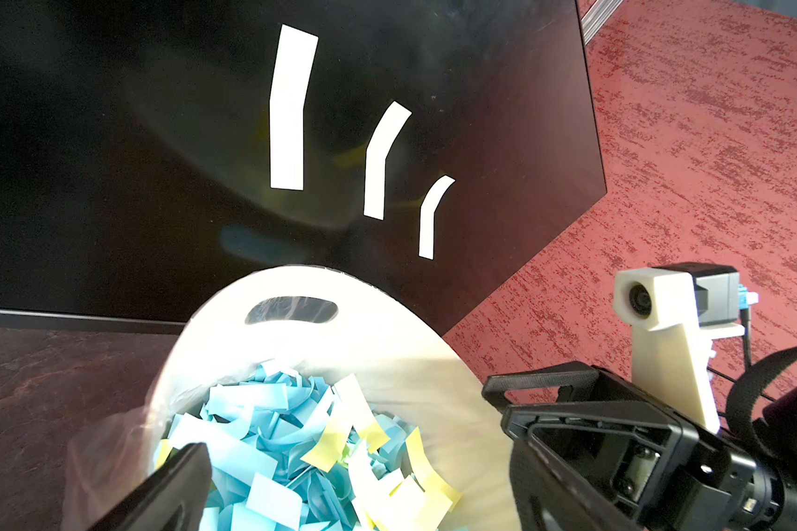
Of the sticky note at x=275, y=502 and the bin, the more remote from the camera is the bin.
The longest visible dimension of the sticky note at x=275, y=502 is 3.3 centimetres.
